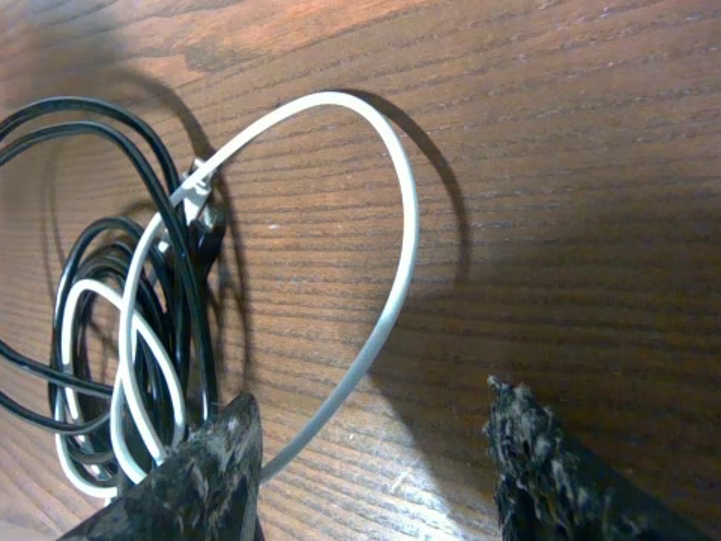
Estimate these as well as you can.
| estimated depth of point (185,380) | 15.0 cm. |
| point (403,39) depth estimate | 11.9 cm. |
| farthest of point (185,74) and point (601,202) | Point (185,74). |
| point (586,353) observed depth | 9.1 cm. |
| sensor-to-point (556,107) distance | 9.6 cm. |
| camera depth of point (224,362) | 15.0 cm. |
